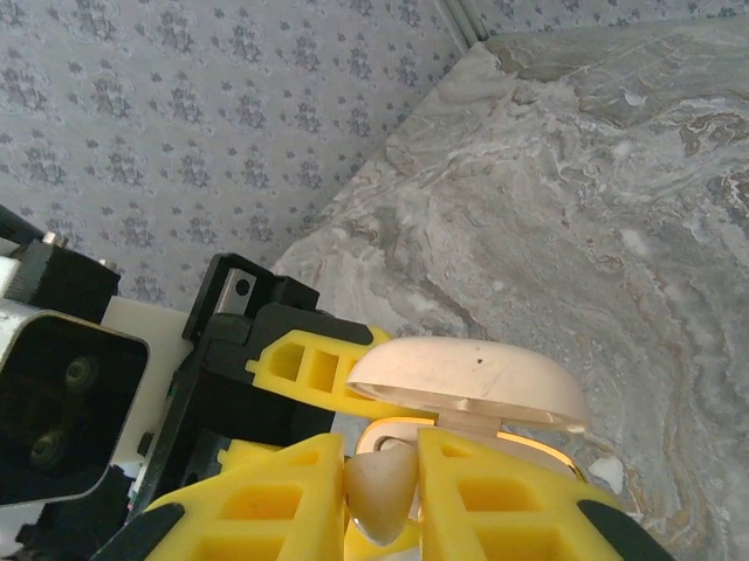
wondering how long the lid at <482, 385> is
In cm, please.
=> 4.8 centimetres
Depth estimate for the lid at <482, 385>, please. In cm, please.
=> 8.7 centimetres
